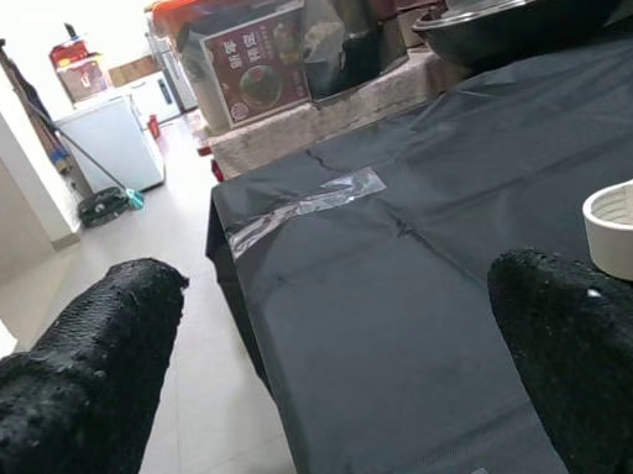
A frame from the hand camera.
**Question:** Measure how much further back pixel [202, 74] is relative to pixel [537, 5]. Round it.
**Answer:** The depth of pixel [202, 74] exceeds that of pixel [537, 5] by 30 centimetres.

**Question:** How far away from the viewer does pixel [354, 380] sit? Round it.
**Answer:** Seen from the camera, pixel [354, 380] lies at a depth of 28 centimetres.

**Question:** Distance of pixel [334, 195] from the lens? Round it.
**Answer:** Relative to the camera, pixel [334, 195] sits at a depth of 53 centimetres.

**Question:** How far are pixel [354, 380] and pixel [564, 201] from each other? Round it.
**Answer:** A straight line from pixel [354, 380] to pixel [564, 201] would be 21 centimetres long.

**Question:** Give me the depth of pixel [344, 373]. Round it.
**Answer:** From the look of it, pixel [344, 373] is 29 centimetres from the camera.

